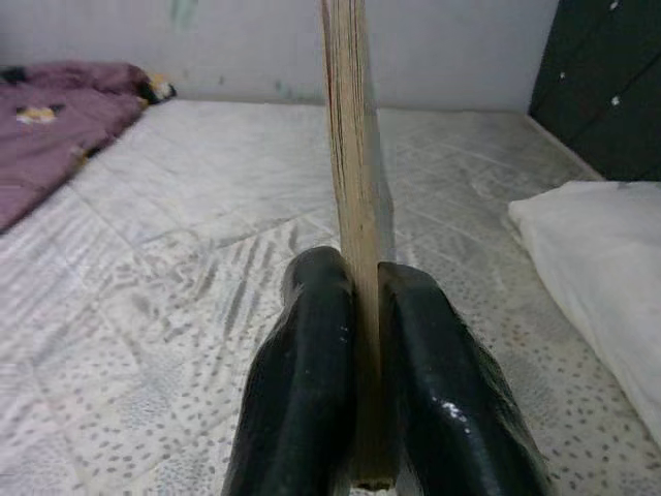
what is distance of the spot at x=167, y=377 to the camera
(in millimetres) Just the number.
506
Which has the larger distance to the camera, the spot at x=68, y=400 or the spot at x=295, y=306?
spot at x=68, y=400
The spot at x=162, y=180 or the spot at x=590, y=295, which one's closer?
spot at x=590, y=295
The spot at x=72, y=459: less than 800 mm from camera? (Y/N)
Y.
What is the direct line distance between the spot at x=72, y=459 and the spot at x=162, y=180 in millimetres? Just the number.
632
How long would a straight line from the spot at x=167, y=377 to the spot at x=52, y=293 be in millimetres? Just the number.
261
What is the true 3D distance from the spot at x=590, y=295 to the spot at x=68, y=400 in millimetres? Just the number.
663
